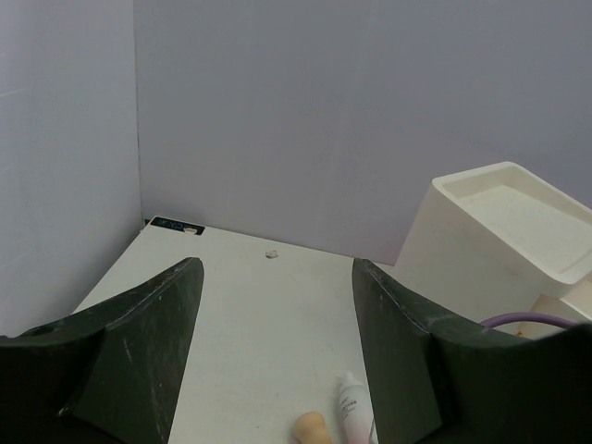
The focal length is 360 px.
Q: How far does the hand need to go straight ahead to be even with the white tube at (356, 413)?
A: 2.0 cm
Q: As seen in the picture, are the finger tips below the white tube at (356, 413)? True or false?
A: false
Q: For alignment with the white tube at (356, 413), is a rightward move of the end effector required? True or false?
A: true
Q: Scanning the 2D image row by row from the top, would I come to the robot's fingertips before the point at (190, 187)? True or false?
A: false
